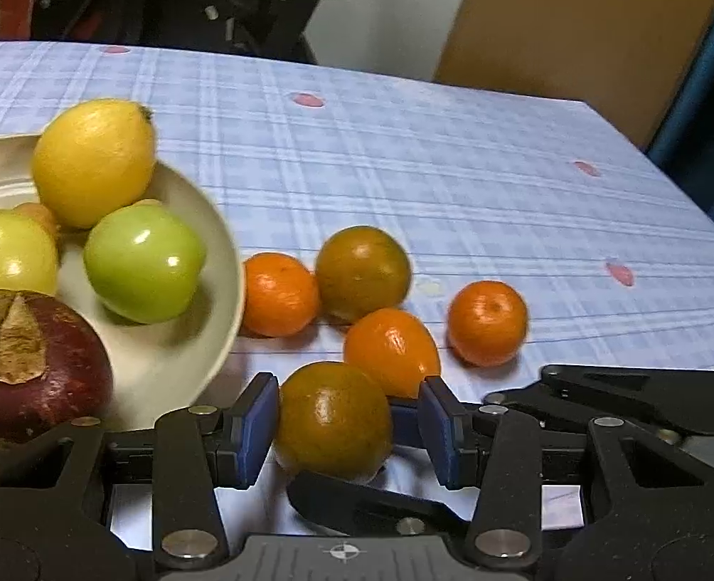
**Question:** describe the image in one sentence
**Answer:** A black gripper is closing around a brownish-green citrus fruit on a table with a light blue plaid cloth, with small oranges beside it and a plate of mixed fruit on the left.

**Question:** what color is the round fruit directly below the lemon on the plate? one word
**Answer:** Green

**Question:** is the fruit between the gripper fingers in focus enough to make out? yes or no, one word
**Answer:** Yes

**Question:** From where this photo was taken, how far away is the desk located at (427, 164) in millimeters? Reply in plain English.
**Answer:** Relative to the camera, the desk located at (427, 164) sits at a depth of 371 millimetres.

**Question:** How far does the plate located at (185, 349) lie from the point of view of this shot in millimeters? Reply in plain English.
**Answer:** The image puts the plate located at (185, 349) at a depth of 194 millimetres.

